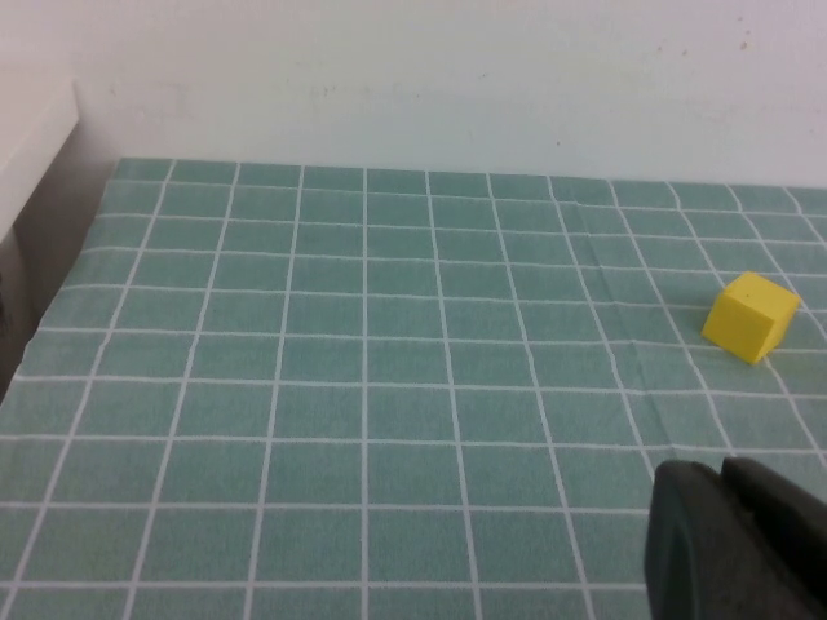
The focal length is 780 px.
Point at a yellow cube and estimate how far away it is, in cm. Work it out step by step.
Location: (747, 322)
Edge pixels: (732, 351), (768, 281)
Span in pixels = √((768 - 732)² + (351 - 281)²) = 79 px
Physical span ≈ 4.8 cm
Depth = focal length · physical span / span in pixels = 780 · 4.8 / 79 = 47.4 cm
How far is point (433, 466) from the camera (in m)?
0.392
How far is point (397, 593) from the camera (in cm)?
33.5
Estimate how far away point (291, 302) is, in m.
0.485
